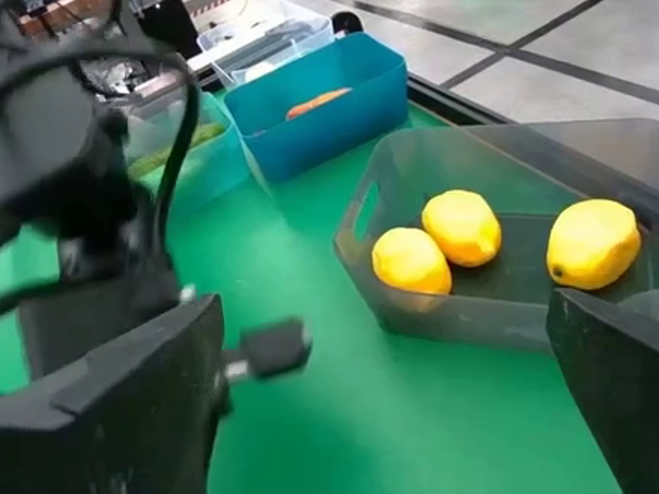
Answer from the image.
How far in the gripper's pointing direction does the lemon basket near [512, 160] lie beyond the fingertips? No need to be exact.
Roughly 28 cm.

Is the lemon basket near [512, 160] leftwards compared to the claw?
No.

